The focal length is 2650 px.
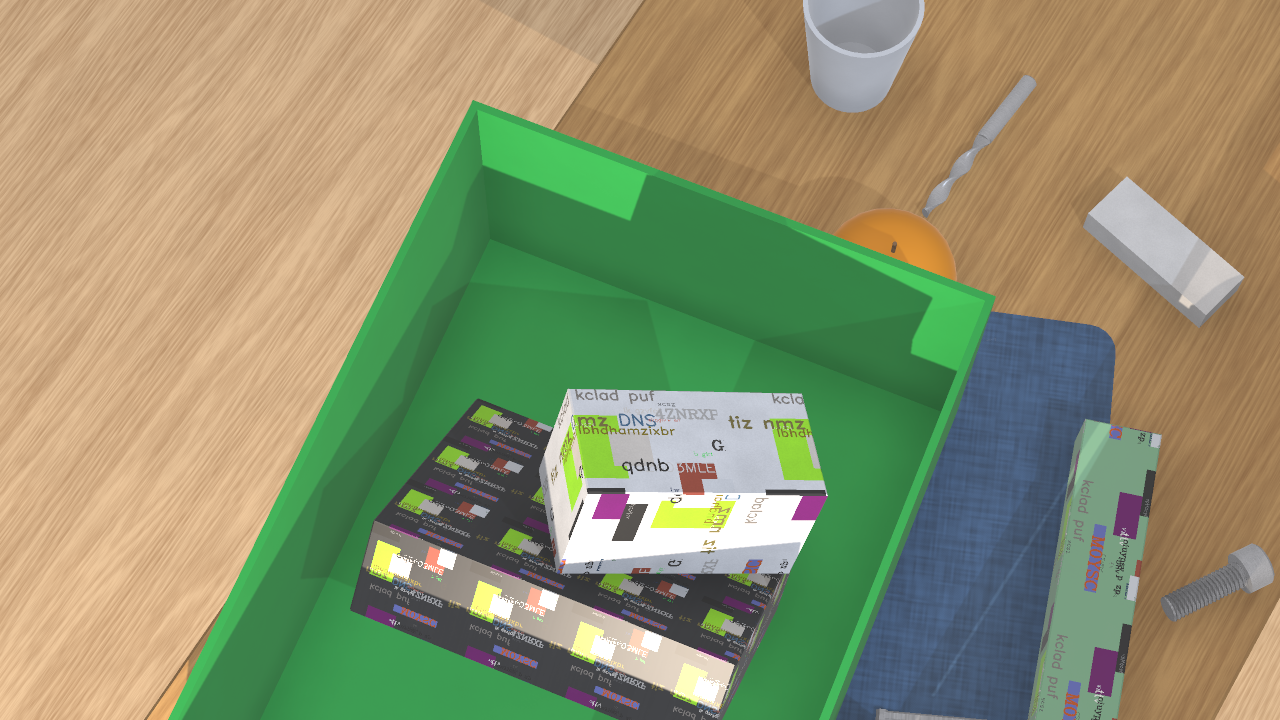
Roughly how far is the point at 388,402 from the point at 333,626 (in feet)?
0.428

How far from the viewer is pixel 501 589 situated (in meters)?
1.351

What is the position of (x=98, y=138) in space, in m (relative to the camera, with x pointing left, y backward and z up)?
(0.519, -2.538, 0.212)

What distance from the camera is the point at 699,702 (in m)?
1.344

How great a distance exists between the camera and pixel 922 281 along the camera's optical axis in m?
1.399

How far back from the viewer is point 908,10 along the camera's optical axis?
1.571m

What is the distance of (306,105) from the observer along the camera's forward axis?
2.554 metres

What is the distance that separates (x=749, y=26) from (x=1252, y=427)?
39.2cm

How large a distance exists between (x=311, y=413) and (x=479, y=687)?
3.241ft

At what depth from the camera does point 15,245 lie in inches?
98.24

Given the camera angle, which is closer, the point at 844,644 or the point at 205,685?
the point at 205,685

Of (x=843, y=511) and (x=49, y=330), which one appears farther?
(x=49, y=330)

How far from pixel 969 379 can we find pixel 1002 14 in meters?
0.247

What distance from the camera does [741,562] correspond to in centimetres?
138.0

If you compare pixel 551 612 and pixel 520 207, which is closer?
pixel 551 612

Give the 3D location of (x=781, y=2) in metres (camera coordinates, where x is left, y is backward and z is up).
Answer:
(-0.088, -1.650, 0.223)

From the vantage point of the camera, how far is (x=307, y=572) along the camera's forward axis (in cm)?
144.9
